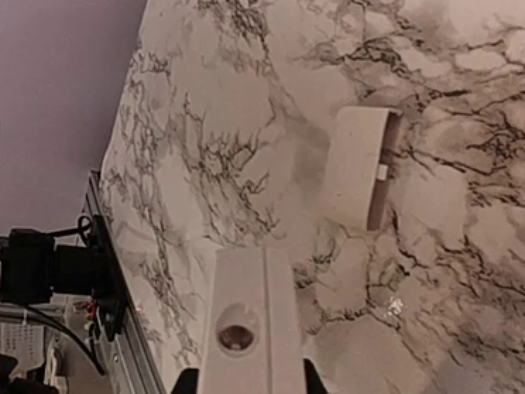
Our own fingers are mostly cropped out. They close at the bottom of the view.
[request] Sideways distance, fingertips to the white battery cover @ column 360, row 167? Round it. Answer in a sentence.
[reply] Measured sideways from the fingers, the position of the white battery cover @ column 360, row 167 is 5 centimeters to the right.
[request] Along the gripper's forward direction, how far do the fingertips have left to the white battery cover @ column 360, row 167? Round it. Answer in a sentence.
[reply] In the pointing direction, the distance still to close between the jaws and the white battery cover @ column 360, row 167 is 12 centimeters.
